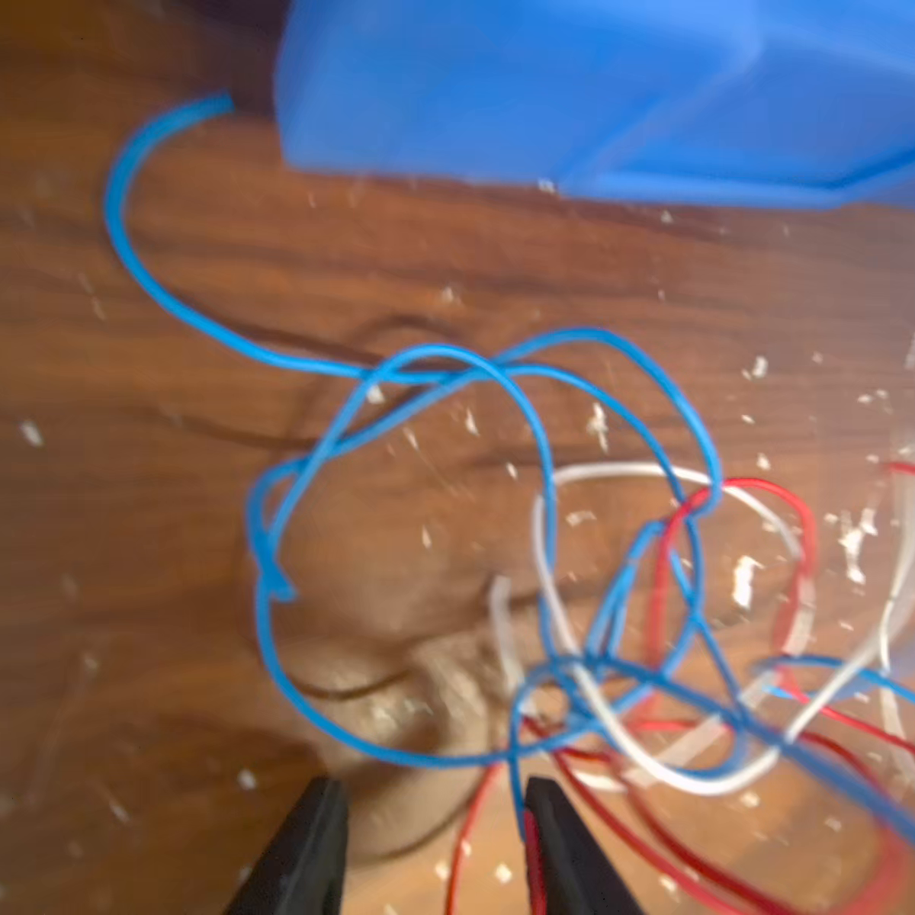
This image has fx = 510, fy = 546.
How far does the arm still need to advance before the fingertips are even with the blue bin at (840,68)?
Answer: 0.5 inches
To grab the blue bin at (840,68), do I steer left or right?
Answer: right
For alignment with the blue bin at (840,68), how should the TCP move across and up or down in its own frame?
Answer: right 1.9 inches / up 4.1 inches
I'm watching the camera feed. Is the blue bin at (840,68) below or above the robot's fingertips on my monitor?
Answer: above
